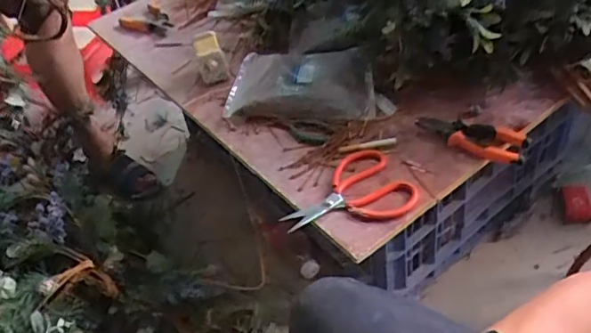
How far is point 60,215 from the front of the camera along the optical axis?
1090 mm

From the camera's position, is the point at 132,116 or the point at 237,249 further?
the point at 132,116

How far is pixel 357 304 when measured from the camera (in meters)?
0.486

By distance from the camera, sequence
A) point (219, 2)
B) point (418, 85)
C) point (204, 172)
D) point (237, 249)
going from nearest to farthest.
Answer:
1. point (418, 85)
2. point (219, 2)
3. point (237, 249)
4. point (204, 172)

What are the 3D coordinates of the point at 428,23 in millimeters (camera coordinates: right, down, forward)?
(198, -213, 781)

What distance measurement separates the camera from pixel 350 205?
2.334 ft

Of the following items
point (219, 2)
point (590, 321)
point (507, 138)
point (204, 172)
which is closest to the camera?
point (590, 321)

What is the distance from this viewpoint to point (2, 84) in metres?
1.164

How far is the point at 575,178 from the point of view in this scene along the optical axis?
1288mm

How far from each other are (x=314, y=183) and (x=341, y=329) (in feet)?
1.052

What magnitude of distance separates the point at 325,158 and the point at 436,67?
28.2cm

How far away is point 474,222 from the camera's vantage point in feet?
3.804

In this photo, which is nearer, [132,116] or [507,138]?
[507,138]

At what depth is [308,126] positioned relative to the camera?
850 millimetres

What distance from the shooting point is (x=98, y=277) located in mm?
977

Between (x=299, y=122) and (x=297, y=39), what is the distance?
229 mm

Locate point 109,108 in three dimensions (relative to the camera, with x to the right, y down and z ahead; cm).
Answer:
(-54.6, -17.2, 154.5)

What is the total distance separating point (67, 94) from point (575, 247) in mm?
1266

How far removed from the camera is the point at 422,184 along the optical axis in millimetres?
730

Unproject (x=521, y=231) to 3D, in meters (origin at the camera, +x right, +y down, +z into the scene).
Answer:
(0.518, 0.150, 1.204)

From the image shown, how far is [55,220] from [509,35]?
90.5 centimetres

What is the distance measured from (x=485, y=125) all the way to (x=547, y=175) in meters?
0.597
